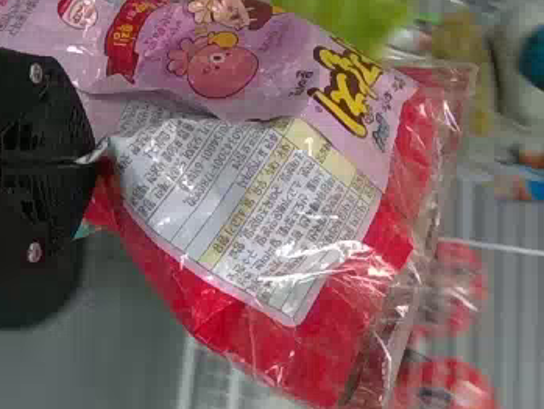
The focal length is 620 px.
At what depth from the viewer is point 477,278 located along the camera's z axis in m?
0.641

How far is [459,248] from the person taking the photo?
2.114ft

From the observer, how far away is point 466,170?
0.557 metres

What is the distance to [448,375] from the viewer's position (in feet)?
2.004

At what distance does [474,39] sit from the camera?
52.4 cm

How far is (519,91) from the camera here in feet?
1.590

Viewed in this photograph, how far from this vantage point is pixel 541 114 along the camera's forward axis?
0.470 metres

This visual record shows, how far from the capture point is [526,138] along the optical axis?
48.3 centimetres

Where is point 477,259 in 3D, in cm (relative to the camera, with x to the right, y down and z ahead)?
(21.9, 5.9, 64.9)

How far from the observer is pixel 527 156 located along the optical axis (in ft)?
1.594

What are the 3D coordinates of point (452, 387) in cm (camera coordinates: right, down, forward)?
(17.9, 18.1, 61.1)
